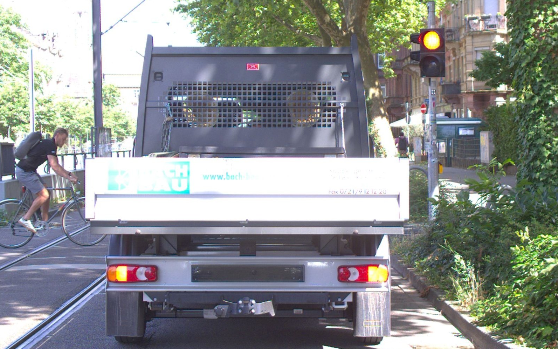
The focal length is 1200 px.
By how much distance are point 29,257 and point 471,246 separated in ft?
20.9

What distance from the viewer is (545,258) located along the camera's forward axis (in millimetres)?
9140

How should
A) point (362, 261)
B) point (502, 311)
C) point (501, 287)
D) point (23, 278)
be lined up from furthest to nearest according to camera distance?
point (23, 278) > point (501, 287) > point (502, 311) > point (362, 261)

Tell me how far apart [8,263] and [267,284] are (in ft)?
25.7

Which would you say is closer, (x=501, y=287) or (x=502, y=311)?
(x=502, y=311)

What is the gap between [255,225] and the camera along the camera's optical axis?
7.68 meters

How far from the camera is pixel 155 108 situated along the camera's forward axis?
10.1m

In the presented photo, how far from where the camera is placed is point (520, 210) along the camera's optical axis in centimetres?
1197

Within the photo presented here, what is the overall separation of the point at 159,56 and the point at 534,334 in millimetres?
3831

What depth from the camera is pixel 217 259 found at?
29.3ft

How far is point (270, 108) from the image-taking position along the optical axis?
32.8ft

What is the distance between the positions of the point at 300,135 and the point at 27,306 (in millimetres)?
3122

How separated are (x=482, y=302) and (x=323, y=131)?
6.46 ft

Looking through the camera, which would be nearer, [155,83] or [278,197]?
[278,197]

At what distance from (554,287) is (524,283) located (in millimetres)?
1576

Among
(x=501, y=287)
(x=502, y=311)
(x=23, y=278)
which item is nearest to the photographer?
(x=502, y=311)

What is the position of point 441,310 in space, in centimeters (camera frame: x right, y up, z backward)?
(146, -121, -1082)

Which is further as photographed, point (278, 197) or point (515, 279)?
point (515, 279)

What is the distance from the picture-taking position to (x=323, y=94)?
1009 centimetres

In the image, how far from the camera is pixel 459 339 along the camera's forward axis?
9.22 meters

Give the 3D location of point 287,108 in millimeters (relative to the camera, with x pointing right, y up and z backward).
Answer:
(66, 552, -10059)

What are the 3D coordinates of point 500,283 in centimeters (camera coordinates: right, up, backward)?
(198, -96, -1075)

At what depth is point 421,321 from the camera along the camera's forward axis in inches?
401
